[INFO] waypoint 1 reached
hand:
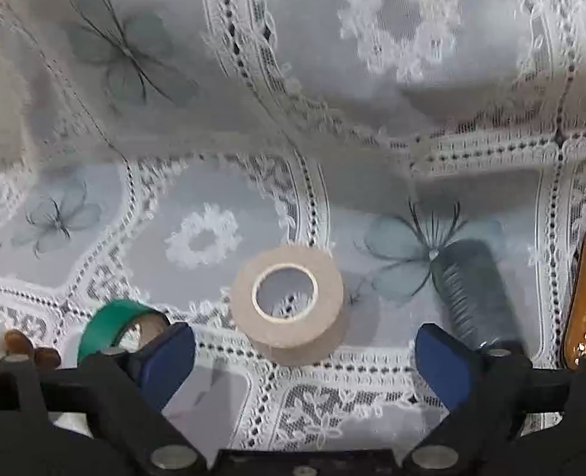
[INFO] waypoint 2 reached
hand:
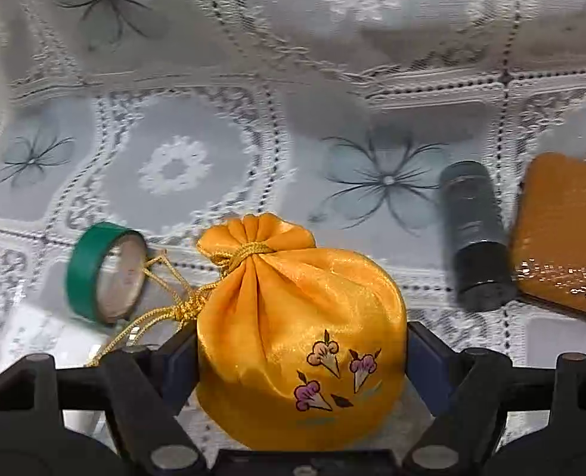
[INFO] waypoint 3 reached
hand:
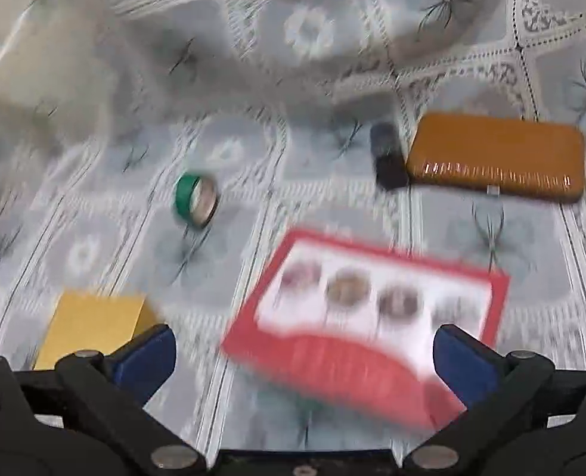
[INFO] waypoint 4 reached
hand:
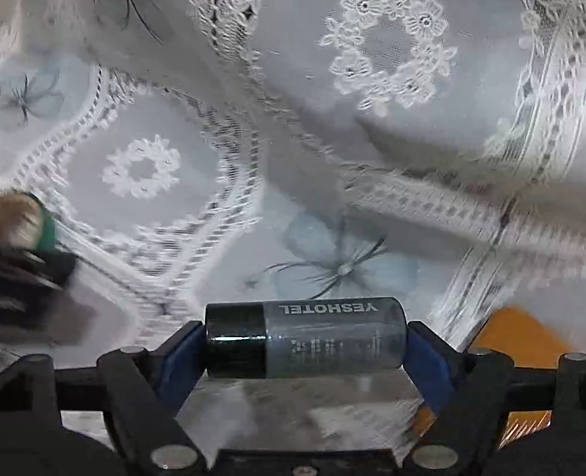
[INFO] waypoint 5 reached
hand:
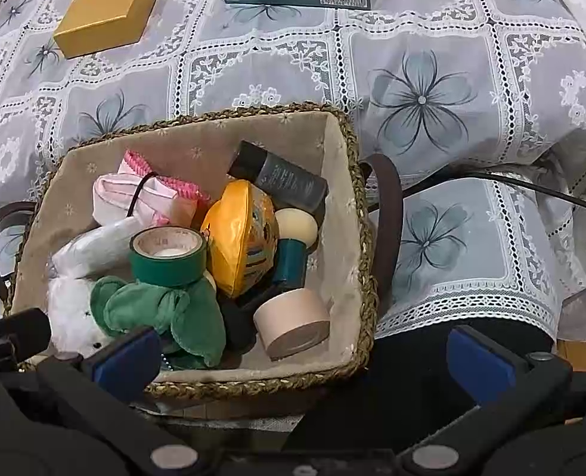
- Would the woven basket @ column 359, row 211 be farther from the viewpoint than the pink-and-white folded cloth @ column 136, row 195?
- No
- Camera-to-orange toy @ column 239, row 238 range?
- 27.5 centimeters
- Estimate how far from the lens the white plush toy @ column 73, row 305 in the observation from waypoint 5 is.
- 26.7 centimeters
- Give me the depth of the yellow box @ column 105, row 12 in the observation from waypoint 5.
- 35.6 centimeters
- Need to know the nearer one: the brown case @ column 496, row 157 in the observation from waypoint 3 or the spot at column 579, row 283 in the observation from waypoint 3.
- The spot at column 579, row 283 in the observation from waypoint 3
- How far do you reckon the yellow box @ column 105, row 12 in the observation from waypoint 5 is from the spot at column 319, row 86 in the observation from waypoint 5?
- 22.9 centimeters
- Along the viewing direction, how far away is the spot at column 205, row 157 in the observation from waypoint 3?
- 46.4 centimeters
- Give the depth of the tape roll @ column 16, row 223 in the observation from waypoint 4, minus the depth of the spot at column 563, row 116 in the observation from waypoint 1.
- 4.9 centimeters
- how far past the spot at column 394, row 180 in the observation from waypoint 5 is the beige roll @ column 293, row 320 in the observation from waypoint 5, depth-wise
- 4.6 centimeters
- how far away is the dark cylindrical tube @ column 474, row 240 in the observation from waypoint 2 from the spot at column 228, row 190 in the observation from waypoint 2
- 13.5 centimeters
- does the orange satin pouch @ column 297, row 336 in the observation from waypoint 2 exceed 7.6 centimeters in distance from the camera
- Yes
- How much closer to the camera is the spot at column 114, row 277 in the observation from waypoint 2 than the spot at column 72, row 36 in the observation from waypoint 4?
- 4.2 centimeters
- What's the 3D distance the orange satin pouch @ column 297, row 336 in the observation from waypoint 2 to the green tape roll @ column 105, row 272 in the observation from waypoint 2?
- 11.1 centimeters
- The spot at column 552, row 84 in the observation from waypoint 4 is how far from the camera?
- 12.3 centimeters
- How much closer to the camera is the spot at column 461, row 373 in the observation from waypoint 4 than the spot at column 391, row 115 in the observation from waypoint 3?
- 31.8 centimeters
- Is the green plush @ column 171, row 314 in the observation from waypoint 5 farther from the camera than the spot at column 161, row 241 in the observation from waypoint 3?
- No
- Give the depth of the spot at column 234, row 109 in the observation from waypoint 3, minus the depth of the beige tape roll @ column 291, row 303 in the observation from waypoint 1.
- 29.0 centimeters
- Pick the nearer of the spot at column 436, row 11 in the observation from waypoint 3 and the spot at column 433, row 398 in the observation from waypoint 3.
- The spot at column 433, row 398 in the observation from waypoint 3
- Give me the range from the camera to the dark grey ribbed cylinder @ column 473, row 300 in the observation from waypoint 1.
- 17.8 centimeters
